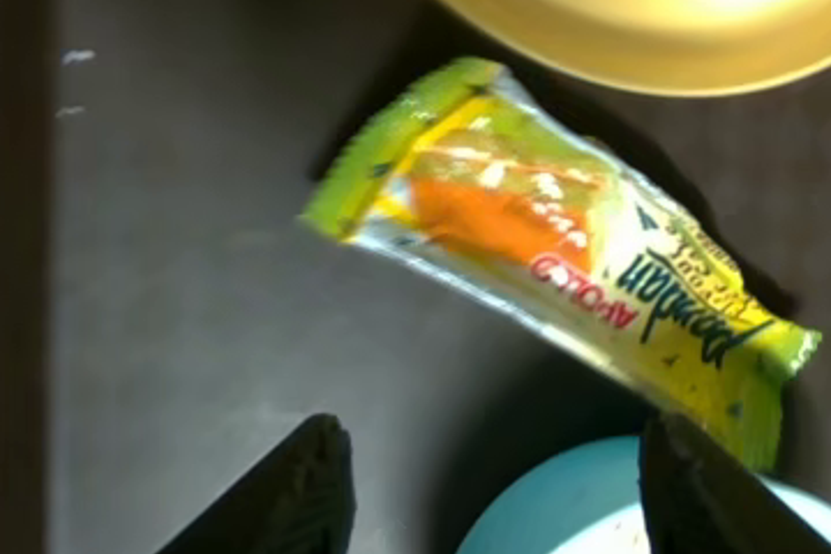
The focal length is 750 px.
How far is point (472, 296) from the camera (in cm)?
18.7
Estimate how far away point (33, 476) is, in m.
0.169
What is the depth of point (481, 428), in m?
0.194
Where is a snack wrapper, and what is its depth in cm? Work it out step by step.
Pixel: (467, 188)
Edges: (540, 333), (630, 169)
Size in pixels = √((630 − 540)² + (333 − 169)²) = 187 px
Physical size ≈ 4.6 cm
Depth = focal length × physical size ÷ size in pixels = 750 × 4.6 ÷ 187 = 18.4 cm
